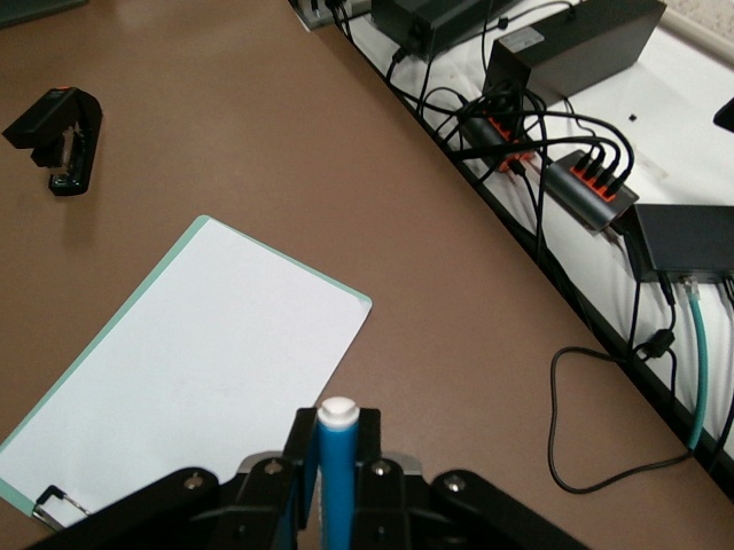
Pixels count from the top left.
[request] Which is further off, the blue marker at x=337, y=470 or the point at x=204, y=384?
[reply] the point at x=204, y=384
